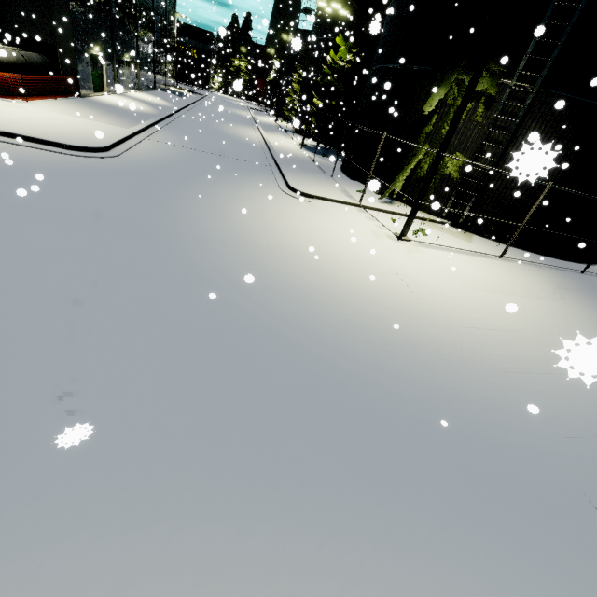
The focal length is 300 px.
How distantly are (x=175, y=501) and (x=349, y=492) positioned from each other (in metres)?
1.86

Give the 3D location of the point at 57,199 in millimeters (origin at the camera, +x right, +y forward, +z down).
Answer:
(-6125, 7582, -2523)

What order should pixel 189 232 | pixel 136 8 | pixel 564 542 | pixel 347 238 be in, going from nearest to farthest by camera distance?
pixel 564 542
pixel 189 232
pixel 347 238
pixel 136 8

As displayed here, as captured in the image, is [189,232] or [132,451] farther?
[189,232]

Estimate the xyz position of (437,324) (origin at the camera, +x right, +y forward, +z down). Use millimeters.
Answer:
(3252, 7008, 602)

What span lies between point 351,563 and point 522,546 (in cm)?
212

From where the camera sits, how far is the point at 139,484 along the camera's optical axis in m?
2.97

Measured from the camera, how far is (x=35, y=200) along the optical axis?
23.8 feet

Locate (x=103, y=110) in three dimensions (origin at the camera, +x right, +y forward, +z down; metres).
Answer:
(-12.63, 19.30, -12.15)

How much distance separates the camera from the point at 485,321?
7.74 metres

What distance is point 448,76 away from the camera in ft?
43.5

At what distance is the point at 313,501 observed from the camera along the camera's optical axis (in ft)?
10.6

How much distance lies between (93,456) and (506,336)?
8426mm

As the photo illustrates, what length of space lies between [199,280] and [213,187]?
6629 mm

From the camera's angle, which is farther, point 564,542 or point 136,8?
point 136,8

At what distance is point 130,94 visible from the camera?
93.6 ft

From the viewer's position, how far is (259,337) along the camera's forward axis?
16.9 feet

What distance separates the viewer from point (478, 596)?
2891 mm

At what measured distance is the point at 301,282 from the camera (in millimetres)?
7105

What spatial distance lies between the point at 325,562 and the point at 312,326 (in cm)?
356

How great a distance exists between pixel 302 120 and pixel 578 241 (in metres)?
30.5

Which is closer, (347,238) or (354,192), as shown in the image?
(347,238)

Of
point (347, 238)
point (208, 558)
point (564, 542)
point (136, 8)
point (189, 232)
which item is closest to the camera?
point (208, 558)
